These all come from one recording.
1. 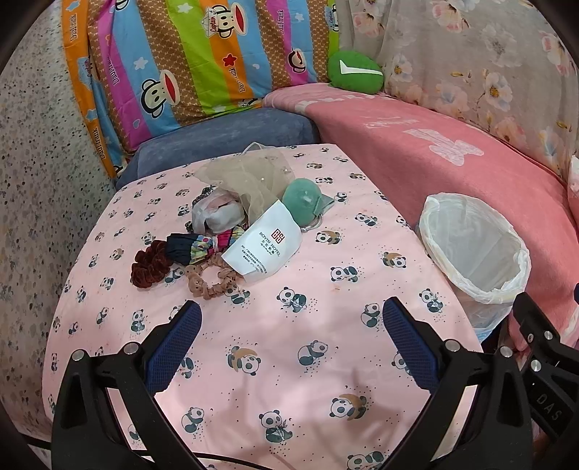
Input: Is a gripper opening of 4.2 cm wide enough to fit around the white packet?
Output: no
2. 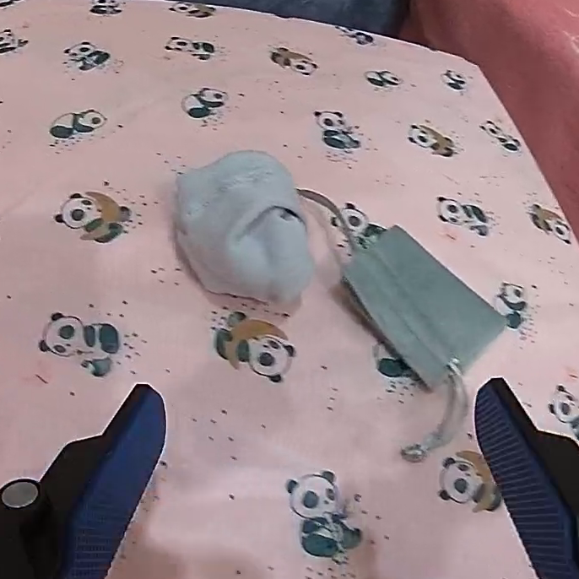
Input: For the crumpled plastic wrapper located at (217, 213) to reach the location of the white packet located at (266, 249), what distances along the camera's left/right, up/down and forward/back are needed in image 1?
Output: 7.1 cm right / 4.8 cm down / 2.3 cm back
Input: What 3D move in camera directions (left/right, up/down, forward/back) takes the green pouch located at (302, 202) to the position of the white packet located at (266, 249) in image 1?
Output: 4.8 cm left / 6.5 cm down / 4.6 cm back
